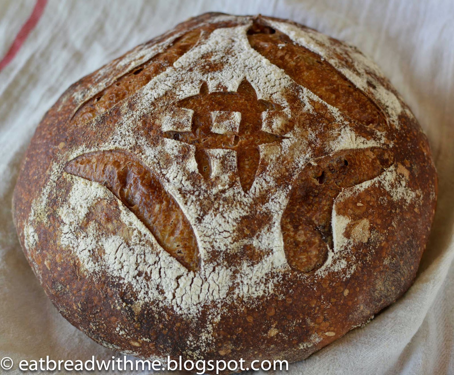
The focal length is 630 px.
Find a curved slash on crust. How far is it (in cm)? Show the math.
Pixel: (142, 200)
Edges: (88, 152), (199, 253)
Apparent size = √((199 - 88)² + (253 - 152)²) = 150 px
True size ≈ 8.3 cm
Depth = focal length · true size / apparent size = 630 · 8.3 / 150 = 34.9 cm
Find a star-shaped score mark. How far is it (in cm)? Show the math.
Pixel: (230, 137)
Edges: (180, 101), (277, 142)
Apparent size = √((277 - 180)² + (142 - 101)²) = 105 px
True size ≈ 5.9 cm
Depth = focal length · true size / apparent size = 630 · 5.9 / 105 = 35.4 cm
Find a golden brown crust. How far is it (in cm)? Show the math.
Pixel: (226, 194)
Edges: (16, 220), (432, 169)
Apparent size = √((432 - 16)² + (220 - 169)²) = 419 px
True size ≈ 23.5 cm
Depth = focal length · true size / apparent size = 630 · 23.5 / 419 = 35.3 cm
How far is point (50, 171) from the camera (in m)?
0.374
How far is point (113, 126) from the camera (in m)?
0.363
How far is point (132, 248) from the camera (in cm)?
34.4
